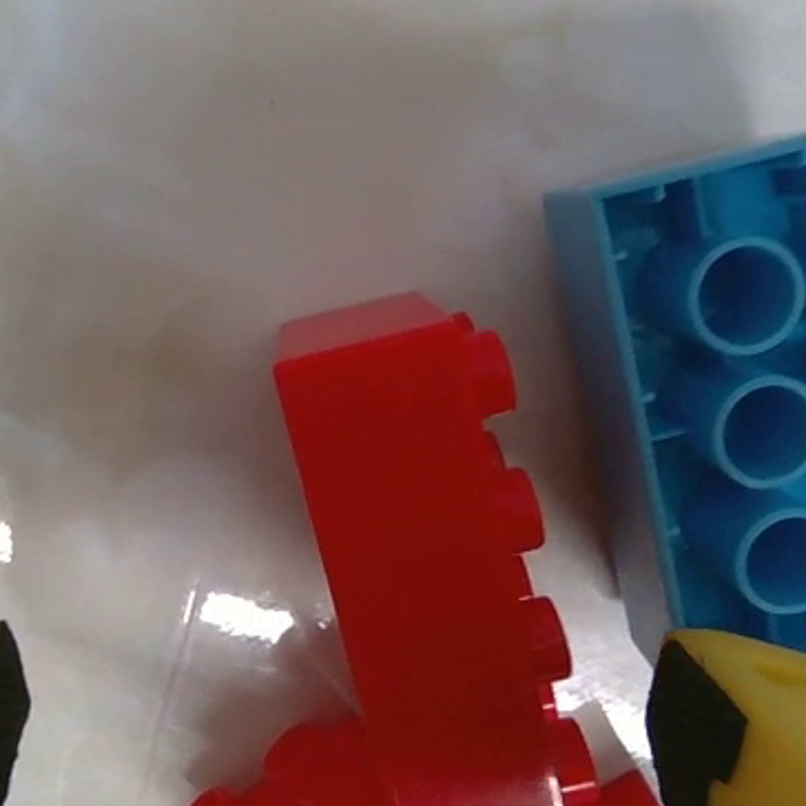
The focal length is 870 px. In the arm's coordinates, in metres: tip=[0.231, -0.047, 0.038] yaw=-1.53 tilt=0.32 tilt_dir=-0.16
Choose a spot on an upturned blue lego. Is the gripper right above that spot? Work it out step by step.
Upturned blue lego: at (760, 410)
Spot straight below the gripper: (333, 668)
Gap right in the picture ~ 0.050 m
Gap up in the picture ~ 0.026 m
Picture right, in the arm's axes = (cos(yaw), sin(yaw)) = (cos(-1.53), sin(-1.53)) = (0.041, -0.999)
Picture up, in the arm's axes = (-sin(yaw), cos(yaw)) = (0.999, 0.041)
Move = gap right * picture right + gap up * picture up = 0.050 * (0.041, -0.999) + 0.026 * (0.999, 0.041) = (0.028, -0.049) m
Target = tip + move = (0.231, -0.047) + (0.028, -0.049) = (0.259, -0.096) m
Distance to move = sqrt(0.028**2 + (-0.049)**2) = 0.056 m
Lined up (within 0.02 m)? 0.056 >= 0.02, so no
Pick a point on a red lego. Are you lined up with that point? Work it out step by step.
Red lego: at (419, 563)
Spot straight below the gripper: (333, 668)
Gap right in the picture ~ 0.009 m
Gap up in the picture ~ 0.013 m
Picture right, in the arm's axes = (cos(yaw), sin(yaw)) = (cos(-1.53), sin(-1.53)) = (0.041, -0.999)
Picture up, in the arm's axes = (-sin(yaw), cos(yaw)) = (0.999, 0.041)
Move = gap right * picture right + gap up * picture up = 0.009 * (0.041, -0.999) + 0.013 * (0.999, 0.041) = (0.013, -0.008) m
Target = tip + move = (0.231, -0.047) + (0.013, -0.008) = (0.244, -0.055) m
Distance to move = sqrt(0.013**2 + (-0.008)**2) = 0.015 m
Lined up (within 0.02 m)? 0.015 < 0.02, so yes
